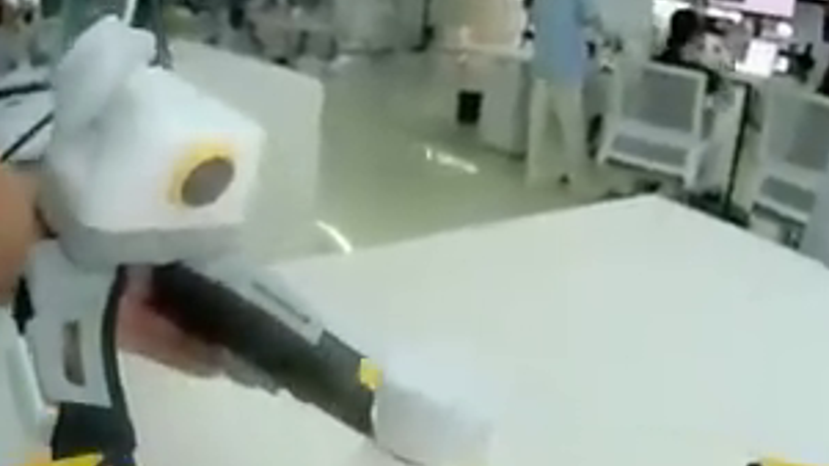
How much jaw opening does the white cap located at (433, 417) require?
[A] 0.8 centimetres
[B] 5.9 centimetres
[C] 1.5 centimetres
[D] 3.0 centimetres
[D] 3.0 centimetres
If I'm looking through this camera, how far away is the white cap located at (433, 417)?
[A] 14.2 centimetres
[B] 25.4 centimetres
[A] 14.2 centimetres
